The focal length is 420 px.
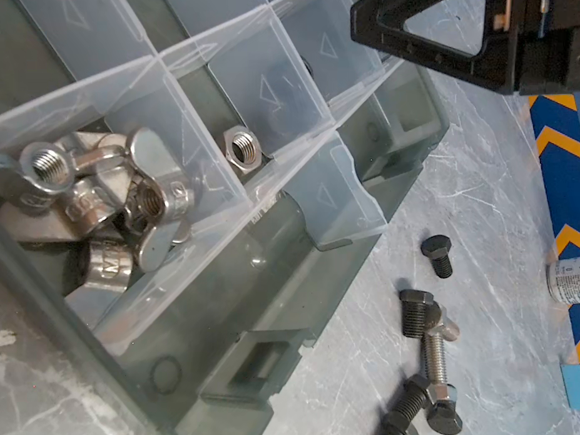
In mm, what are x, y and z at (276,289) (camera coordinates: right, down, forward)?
(-8, 39, 242)

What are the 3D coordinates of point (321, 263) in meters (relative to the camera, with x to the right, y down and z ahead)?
(0.019, 0.026, 0.249)

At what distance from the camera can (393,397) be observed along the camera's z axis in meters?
0.298

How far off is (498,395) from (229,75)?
0.382 meters

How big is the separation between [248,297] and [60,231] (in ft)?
0.333

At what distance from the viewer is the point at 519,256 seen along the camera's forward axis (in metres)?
0.522

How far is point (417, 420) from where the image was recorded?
31.1cm

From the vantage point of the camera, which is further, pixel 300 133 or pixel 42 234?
pixel 300 133

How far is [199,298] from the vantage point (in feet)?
0.682

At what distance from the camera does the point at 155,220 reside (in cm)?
17.1

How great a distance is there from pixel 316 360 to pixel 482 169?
1.133 feet

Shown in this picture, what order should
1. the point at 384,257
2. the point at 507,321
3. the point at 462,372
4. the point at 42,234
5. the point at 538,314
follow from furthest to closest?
the point at 538,314 > the point at 507,321 > the point at 462,372 > the point at 384,257 > the point at 42,234

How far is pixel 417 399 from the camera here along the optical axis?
29.2 centimetres

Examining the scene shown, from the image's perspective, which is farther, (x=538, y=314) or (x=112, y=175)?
(x=538, y=314)

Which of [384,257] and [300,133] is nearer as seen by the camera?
[300,133]

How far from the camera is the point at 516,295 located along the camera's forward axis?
0.493 metres

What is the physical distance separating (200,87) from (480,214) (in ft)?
1.160

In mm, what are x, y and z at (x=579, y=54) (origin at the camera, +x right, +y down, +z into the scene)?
(97, -51, 142)

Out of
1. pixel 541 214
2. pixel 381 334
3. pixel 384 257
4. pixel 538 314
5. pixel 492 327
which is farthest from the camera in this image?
pixel 541 214

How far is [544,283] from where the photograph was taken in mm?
567

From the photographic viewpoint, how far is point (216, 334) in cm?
21.0

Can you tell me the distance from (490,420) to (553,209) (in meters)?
0.460

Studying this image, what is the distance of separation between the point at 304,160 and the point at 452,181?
288 mm
